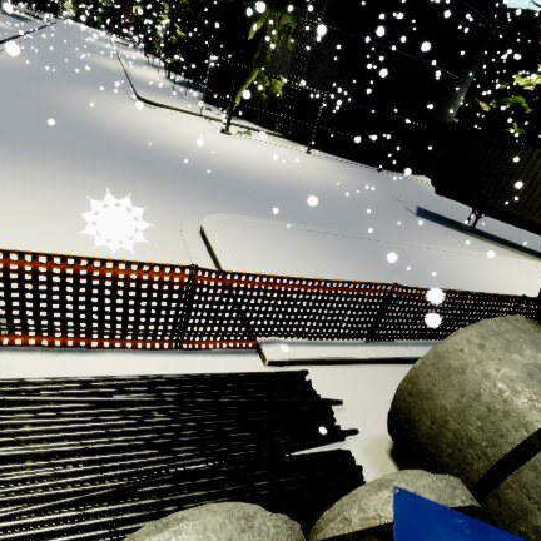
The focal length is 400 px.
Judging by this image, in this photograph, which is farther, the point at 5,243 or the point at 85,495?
the point at 5,243

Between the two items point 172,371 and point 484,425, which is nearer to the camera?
point 484,425

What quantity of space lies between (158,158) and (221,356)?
10.1m

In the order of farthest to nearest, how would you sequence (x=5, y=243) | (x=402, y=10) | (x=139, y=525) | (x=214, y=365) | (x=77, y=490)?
(x=402, y=10) → (x=5, y=243) → (x=214, y=365) → (x=77, y=490) → (x=139, y=525)

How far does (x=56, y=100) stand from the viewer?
17.0 m

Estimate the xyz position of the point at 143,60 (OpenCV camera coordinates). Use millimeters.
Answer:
(-14583, -23801, 49189)

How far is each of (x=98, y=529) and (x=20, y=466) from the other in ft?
2.91

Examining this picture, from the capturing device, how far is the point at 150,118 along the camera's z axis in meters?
19.5

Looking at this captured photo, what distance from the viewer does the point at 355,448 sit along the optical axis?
173 inches

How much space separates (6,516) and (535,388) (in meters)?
4.20

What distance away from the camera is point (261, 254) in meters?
8.25

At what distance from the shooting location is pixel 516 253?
16474 mm

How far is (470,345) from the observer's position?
3761 millimetres

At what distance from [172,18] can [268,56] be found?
89.2ft

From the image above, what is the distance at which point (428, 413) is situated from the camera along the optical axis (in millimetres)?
3680

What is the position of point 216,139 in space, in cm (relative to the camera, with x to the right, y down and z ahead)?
(-252, -598, 1949)

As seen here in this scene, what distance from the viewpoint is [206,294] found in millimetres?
4819

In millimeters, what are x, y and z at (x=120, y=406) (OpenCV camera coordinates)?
(-1517, 1394, 3972)

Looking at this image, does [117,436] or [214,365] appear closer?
[117,436]

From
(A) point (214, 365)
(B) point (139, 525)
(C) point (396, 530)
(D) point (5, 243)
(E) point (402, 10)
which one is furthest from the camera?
(E) point (402, 10)

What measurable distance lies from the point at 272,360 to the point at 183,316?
4.30ft

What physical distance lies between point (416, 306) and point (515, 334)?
2517 millimetres

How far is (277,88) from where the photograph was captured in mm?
24860
